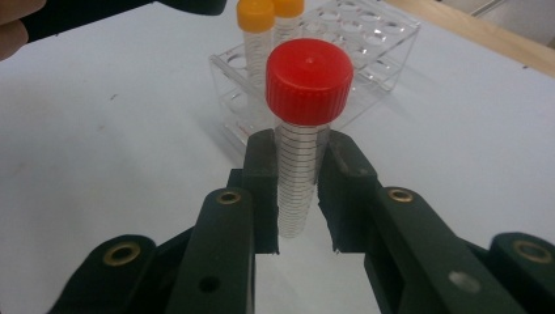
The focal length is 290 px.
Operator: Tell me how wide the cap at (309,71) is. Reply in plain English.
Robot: Close to 1.8 centimeters.
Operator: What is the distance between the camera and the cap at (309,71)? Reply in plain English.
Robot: It's about 6.1 centimeters away.
